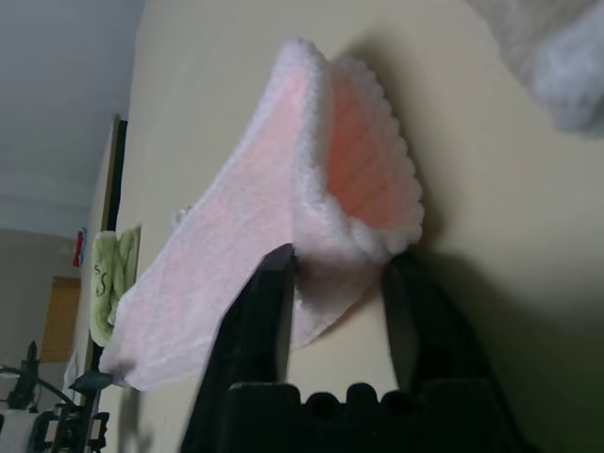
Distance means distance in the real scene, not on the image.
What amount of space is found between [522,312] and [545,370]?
15mm

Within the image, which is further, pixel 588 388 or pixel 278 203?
pixel 278 203

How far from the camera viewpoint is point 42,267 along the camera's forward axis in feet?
7.489

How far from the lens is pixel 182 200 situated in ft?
1.392

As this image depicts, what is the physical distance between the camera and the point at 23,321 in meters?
2.108

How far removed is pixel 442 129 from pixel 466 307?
61mm

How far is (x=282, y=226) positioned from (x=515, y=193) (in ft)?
0.315

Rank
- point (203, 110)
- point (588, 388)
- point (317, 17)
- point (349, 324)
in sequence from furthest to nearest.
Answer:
point (203, 110)
point (317, 17)
point (349, 324)
point (588, 388)

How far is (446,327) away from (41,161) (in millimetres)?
2332

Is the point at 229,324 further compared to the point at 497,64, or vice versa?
the point at 497,64

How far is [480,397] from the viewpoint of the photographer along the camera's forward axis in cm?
6.5

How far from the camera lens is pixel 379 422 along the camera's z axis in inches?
2.41

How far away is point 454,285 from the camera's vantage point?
0.117m

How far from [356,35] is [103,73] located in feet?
5.186

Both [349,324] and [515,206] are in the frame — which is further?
[349,324]

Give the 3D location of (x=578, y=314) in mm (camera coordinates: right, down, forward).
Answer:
(67, 21, 88)

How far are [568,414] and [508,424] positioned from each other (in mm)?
41

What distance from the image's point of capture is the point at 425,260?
125mm

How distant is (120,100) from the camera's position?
5.249 ft

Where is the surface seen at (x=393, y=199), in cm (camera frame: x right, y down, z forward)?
(3.0, -0.9, 11.9)

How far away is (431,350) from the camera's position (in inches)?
3.03

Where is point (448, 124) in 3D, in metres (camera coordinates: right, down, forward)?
(0.052, -0.036, 0.128)

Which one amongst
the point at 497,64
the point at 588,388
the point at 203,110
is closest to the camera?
the point at 588,388
